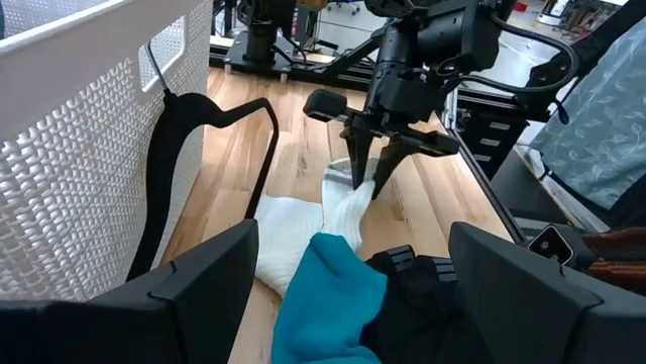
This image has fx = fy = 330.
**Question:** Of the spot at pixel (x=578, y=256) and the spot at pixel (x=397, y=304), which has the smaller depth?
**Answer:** the spot at pixel (x=397, y=304)

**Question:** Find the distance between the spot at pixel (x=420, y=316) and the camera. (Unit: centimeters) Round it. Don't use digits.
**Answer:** twenty-seven centimetres

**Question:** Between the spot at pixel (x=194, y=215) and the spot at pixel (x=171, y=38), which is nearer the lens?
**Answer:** the spot at pixel (x=171, y=38)

